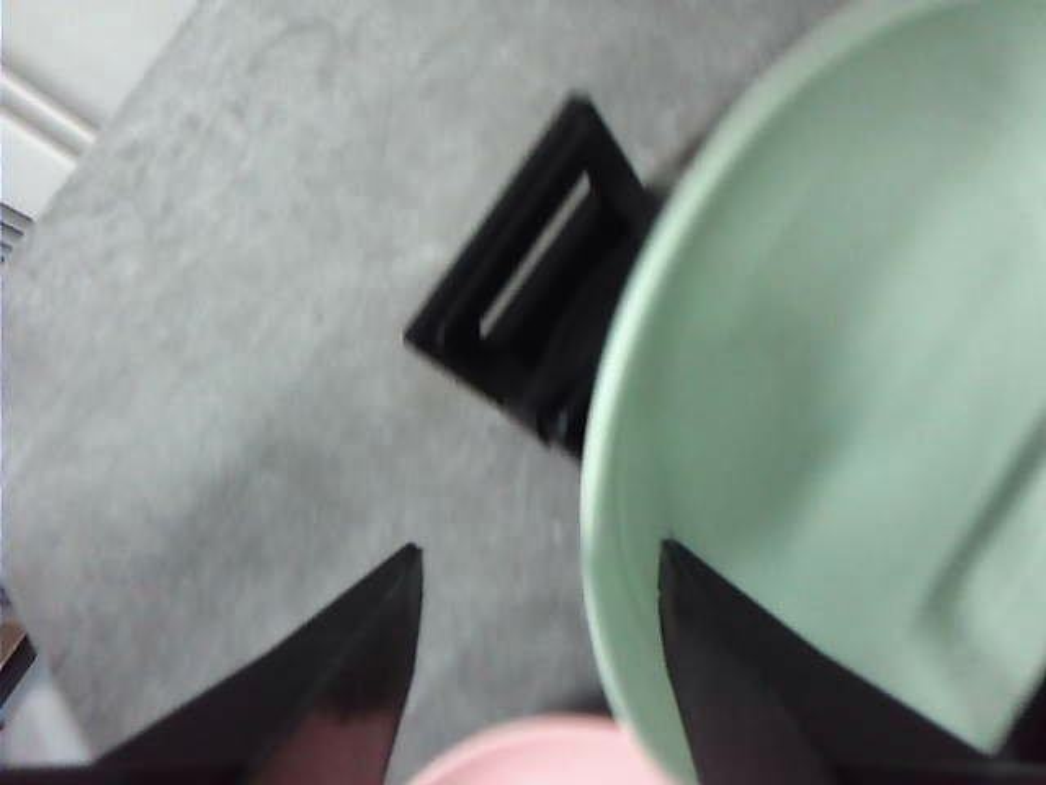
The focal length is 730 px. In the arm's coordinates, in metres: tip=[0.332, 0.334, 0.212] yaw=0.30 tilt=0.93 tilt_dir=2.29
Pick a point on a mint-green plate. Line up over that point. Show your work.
Mint-green plate: pixel (819, 408)
Going straight down, the gripper lands at: (601, 592)
Offset right in the picture ≈ 0.039 m
Offset up in the picture ≈ 0.053 m
Picture right, in the arm's axes = (cos(yaw), sin(yaw)) = (cos(0.30), sin(0.30)) = (0.955, 0.296)
Picture up, in the arm's axes = (-sin(yaw), cos(yaw)) = (-0.296, 0.955)
Move = offset right × picture right + offset up × picture up = 0.039 × (0.955, 0.296) + 0.053 × (-0.296, 0.955) = (0.022, 0.062) m
Goal = tip + move = (0.332, 0.334) + (0.022, 0.062) = (0.354, 0.396) m
Length of the move = √(0.022² + 0.062²) = 0.066 m
Lined up already (within 0.02 m)? 0.066 ≥ 0.02, so no
